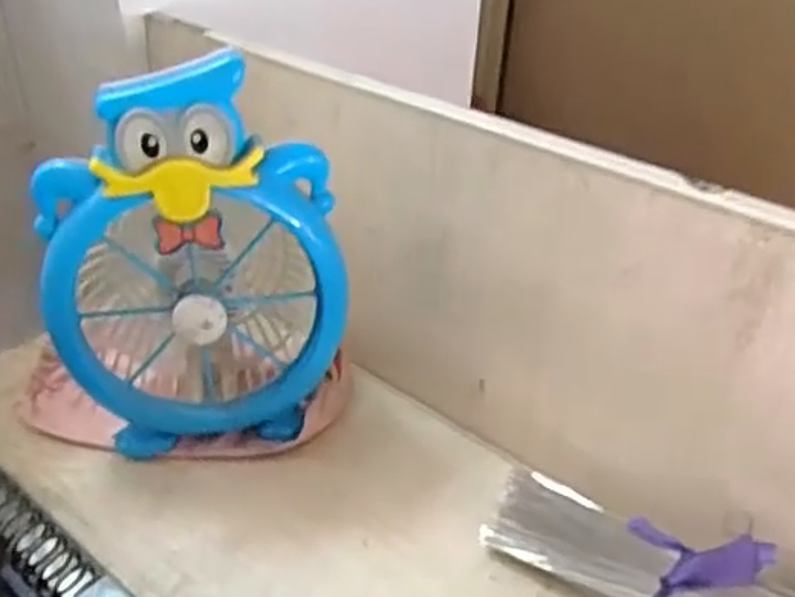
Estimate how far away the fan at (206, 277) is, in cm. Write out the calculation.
Endpoints: (216, 49), (216, 458)
Real size ≈ 32.1 cm
Apparent size = 458 - 49 = 409 px
Focal length ≈ 860 px
Distance = focal length × real size / apparent size = 860 × 32.1 / 409 = 67.5 cm
